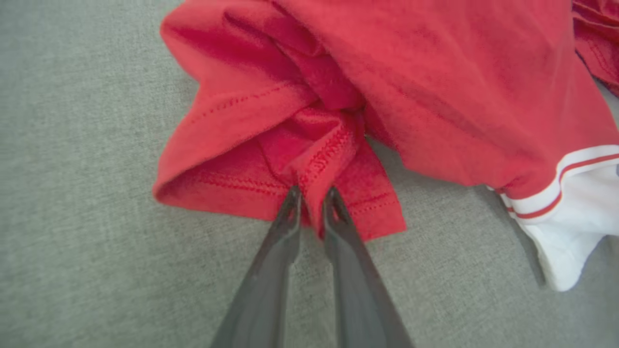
Between the spot at pixel <371, 156> and the spot at pixel <166, 185>, the one lying at greater depth is the spot at pixel <371, 156>.
Between the spot at pixel <298, 153> and the spot at pixel <437, 160>, the distance is 2.2 inches.
The spot at pixel <371, 156> and the spot at pixel <166, 185> sit about 3.4 inches from each other.
The depth of the spot at pixel <425, 113> is 3.3 inches.
The spot at pixel <437, 41> is at a depth of 3.0 inches.
Measured from the camera, the spot at pixel <298, 153> is 4.0 inches away.
Looking at the spot at pixel <437, 160> and the spot at pixel <493, 247>, the camera sits closer to the spot at pixel <437, 160>.
